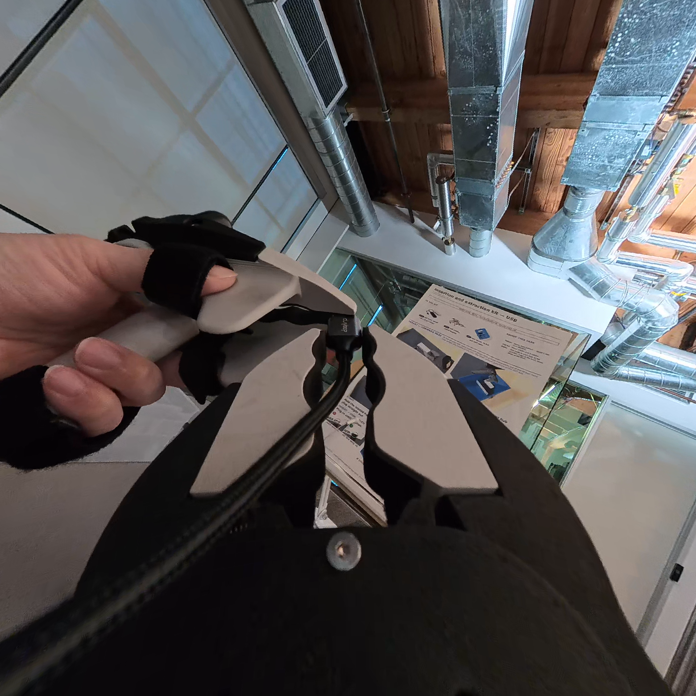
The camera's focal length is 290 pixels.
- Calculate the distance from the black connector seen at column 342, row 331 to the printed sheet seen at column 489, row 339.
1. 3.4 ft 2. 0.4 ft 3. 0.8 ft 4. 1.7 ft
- 4.
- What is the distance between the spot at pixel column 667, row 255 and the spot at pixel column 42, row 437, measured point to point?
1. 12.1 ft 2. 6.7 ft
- 1.
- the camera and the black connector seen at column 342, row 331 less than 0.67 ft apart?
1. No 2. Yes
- 2.
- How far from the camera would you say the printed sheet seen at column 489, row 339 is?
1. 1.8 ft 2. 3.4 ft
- 1.
